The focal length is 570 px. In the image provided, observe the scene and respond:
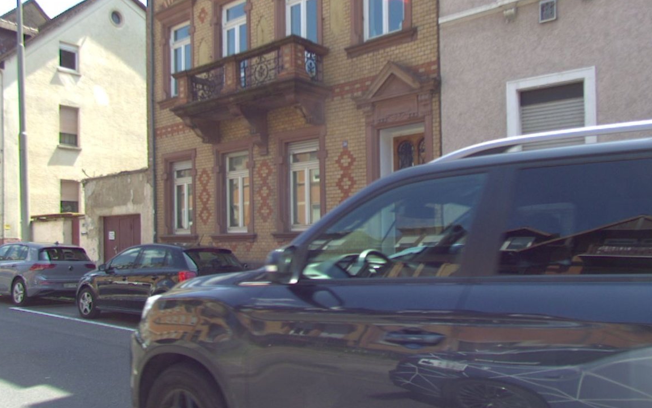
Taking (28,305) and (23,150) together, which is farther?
(23,150)

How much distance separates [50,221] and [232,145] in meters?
9.65

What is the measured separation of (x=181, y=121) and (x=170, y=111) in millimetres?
2154

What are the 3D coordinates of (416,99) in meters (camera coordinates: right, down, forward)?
(1.66, -1.88, 10.67)

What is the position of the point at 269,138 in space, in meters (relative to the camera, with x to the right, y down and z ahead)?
(-1.30, -1.46, 12.99)

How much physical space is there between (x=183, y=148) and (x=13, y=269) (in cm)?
504

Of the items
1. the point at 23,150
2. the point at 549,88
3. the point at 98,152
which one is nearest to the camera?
the point at 549,88

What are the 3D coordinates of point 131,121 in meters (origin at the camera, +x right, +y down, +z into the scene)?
(-9.52, -3.92, 27.29)

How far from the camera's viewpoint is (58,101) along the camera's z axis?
2437 centimetres

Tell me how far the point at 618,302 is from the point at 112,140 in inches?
1055

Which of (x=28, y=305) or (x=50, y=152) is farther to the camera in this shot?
(x=50, y=152)

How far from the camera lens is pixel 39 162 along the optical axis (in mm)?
23523

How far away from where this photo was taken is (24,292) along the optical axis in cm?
1219

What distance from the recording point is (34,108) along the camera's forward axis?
23.5m

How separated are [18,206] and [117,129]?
5876 mm

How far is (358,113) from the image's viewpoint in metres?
11.4

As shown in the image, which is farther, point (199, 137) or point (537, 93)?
point (199, 137)

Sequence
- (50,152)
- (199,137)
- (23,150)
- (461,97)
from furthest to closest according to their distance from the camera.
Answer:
(50,152) > (23,150) > (199,137) > (461,97)

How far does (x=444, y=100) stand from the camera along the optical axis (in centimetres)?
1033

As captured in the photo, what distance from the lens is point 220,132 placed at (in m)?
14.0

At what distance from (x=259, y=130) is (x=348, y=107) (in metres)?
2.38

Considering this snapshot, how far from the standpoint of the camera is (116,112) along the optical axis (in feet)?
87.4

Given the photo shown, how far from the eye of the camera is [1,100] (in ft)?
73.6
